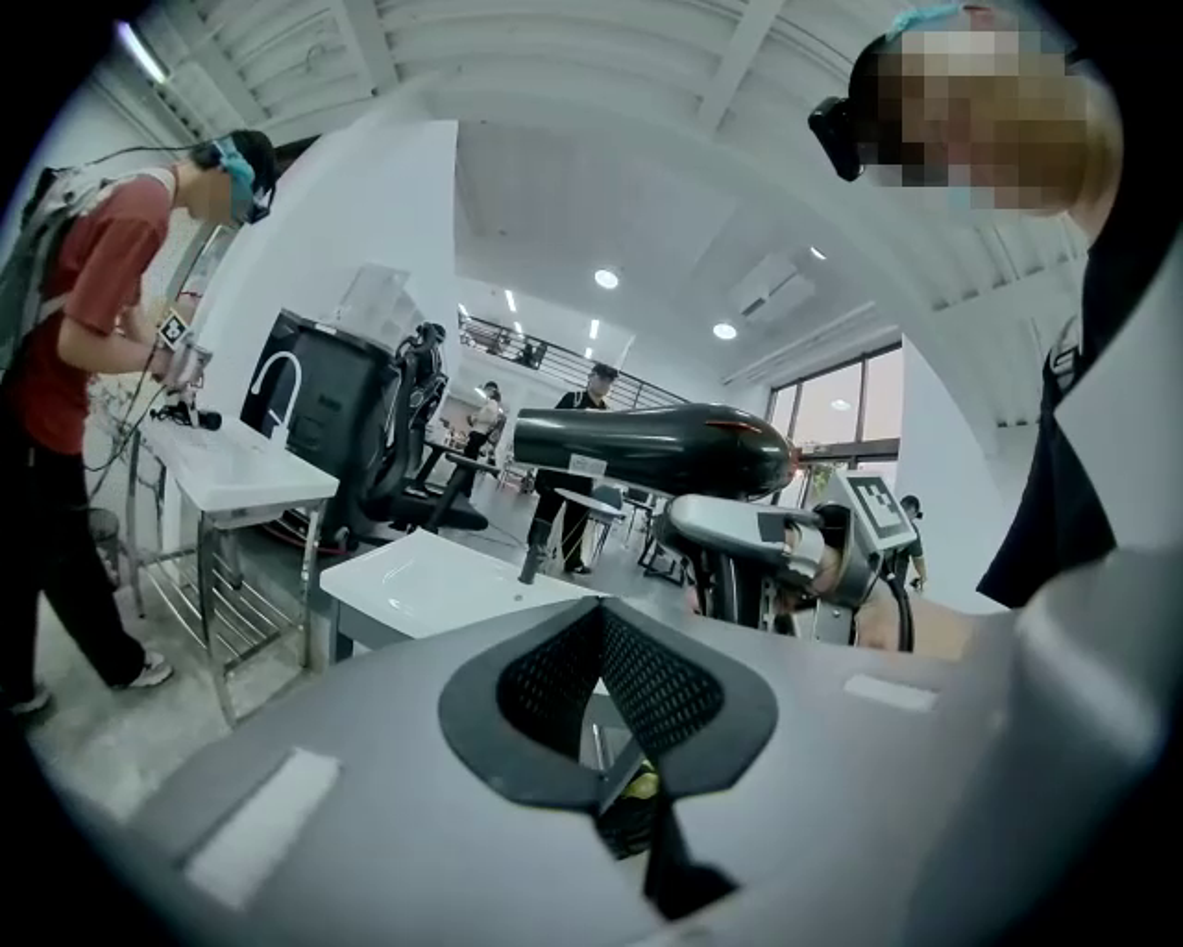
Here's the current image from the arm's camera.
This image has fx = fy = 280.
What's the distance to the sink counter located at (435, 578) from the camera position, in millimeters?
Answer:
Maybe 555 mm.
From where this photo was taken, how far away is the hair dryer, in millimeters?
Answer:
It's about 193 mm away.
